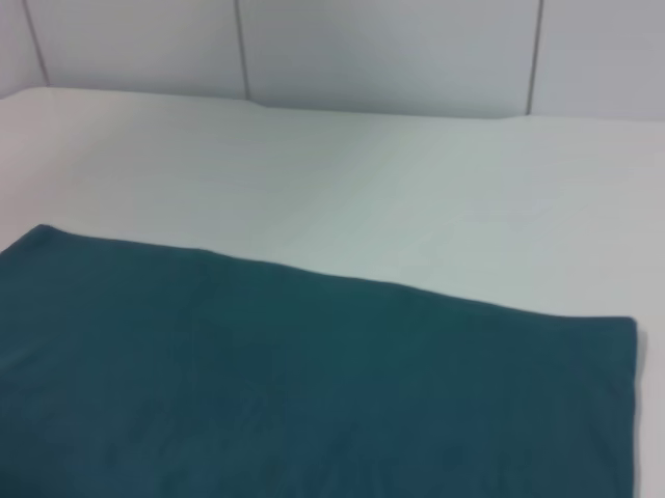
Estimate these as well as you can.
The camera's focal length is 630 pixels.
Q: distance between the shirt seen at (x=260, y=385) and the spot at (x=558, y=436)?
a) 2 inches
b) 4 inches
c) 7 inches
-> c) 7 inches
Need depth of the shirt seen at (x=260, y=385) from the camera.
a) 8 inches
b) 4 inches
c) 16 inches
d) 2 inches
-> c) 16 inches
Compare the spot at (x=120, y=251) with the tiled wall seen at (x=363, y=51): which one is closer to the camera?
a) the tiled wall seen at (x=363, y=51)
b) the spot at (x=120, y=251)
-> b) the spot at (x=120, y=251)
